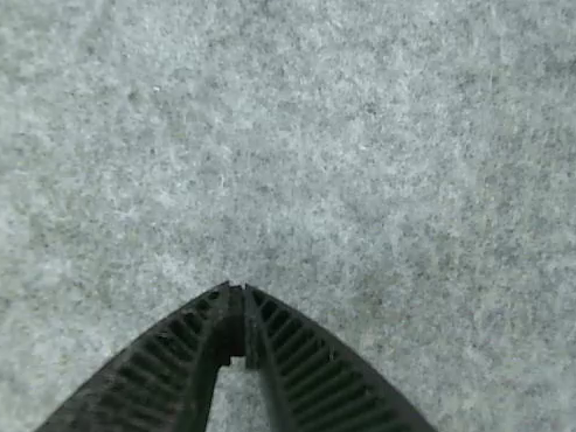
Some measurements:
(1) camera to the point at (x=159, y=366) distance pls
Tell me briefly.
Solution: The point at (x=159, y=366) lies at roughly 9.8cm from the camera.
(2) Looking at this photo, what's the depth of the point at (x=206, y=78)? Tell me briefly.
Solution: The point at (x=206, y=78) appears at a camera distance of 14.0cm.
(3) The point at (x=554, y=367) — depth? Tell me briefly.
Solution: The point at (x=554, y=367) is at a depth of 14.0cm.
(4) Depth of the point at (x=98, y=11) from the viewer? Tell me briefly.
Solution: The range from the camera to the point at (x=98, y=11) is 14.0cm.
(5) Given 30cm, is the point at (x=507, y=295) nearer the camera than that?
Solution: yes
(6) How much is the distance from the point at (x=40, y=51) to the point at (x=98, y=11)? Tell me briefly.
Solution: The direct distance between the point at (x=40, y=51) and the point at (x=98, y=11) works out to 1.8cm.
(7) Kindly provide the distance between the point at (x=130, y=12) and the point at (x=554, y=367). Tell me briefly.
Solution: The point at (x=130, y=12) and the point at (x=554, y=367) sit about 14.5cm from each other.
